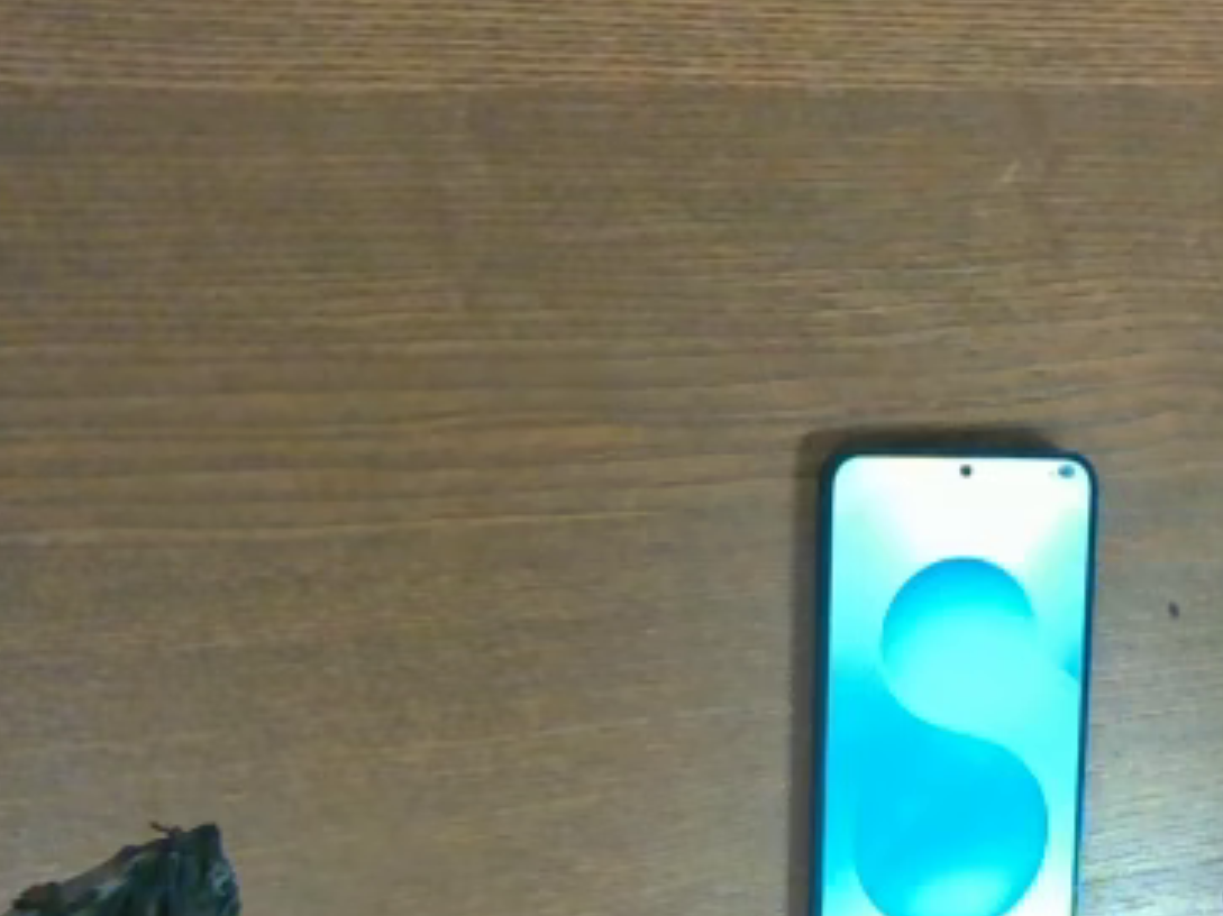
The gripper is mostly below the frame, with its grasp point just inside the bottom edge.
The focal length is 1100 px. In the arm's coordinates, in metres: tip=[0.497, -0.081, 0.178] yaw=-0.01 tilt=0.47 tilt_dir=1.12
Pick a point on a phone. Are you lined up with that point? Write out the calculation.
Phone: pixel (961, 527)
Spot straight below the gripper: (593, 633)
Offset right in the image ≈ 0.095 m
Offset up in the image ≈ 0.028 m
Image right, in the arm's axes = (cos(yaw), sin(yaw)) = (cos(-0.01), sin(-0.01)) = (1.000, -0.010)
Image up, in the arm's axes = (-sin(yaw), cos(yaw)) = (0.010, 1.000)
Move = offset right · image right + offset up · image up = 0.095 · (1.000, -0.010) + 0.028 · (0.010, 1.000) = (0.095, 0.027) m
New position = tip + move = (0.497, -0.081) + (0.095, 0.027) = (0.592, -0.054) m
Distance to move = √(0.095² + 0.027²) = 0.099 m
Lined up (within 0.02 m)? 0.099 ≥ 0.02, so no
